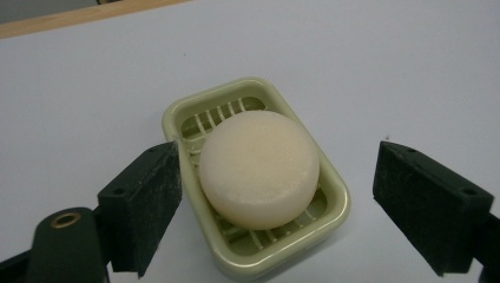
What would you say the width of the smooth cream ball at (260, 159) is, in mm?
65
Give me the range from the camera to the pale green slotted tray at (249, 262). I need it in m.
0.127
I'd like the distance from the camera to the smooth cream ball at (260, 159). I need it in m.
0.136
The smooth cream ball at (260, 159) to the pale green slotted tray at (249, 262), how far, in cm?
5.1
